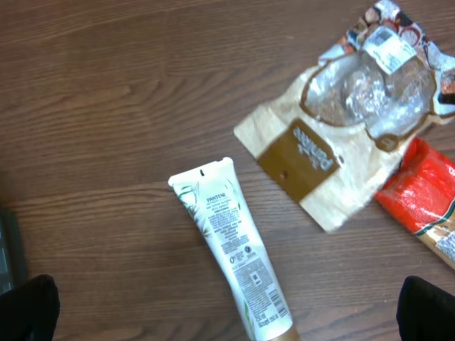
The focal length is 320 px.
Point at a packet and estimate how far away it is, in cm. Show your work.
Location: (327, 137)
Edge pixels: (279, 185), (428, 40)
Apparent size = sqrt((428 - 279)^2 + (185 - 40)^2) = 208 px
Actual size ≈ 22.4 cm
Depth = focal length * actual size / apparent size = 320 * 22.4 / 208 = 34.5 cm
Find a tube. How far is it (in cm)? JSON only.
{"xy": [205, 185], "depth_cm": 34.8}
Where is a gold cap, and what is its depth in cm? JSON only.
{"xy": [287, 339], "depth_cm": 31.3}
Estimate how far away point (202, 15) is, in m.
0.397
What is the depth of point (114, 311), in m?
0.372
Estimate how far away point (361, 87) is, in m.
0.341
